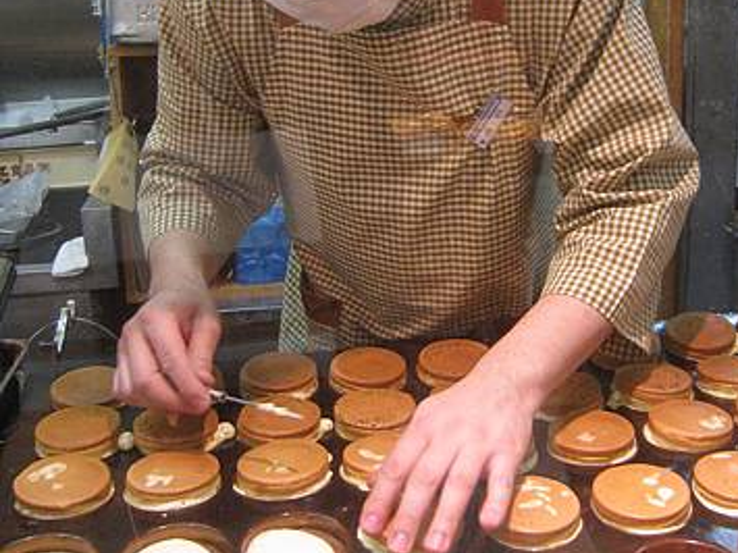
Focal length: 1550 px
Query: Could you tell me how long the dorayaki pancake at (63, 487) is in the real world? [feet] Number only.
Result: 0.3
